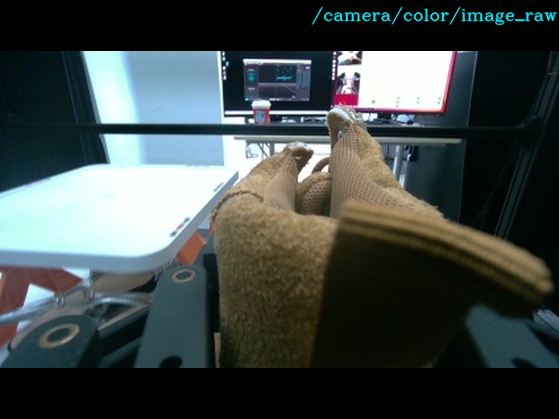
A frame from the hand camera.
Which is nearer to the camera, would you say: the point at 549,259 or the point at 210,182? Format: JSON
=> {"result": "point at 210,182"}
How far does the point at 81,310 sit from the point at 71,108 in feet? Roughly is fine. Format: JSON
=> {"result_ft": 4}
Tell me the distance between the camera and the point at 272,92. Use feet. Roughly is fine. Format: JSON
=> {"result_ft": 5}
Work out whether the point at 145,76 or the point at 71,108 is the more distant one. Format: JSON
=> {"result": "point at 145,76"}
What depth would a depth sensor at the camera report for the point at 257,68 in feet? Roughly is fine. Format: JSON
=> {"result_ft": 5}
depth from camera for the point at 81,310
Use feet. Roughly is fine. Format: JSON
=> {"result_ft": 1}
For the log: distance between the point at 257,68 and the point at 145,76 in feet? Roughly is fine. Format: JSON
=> {"result_ft": 2}
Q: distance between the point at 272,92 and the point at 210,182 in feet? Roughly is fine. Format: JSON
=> {"result_ft": 4}
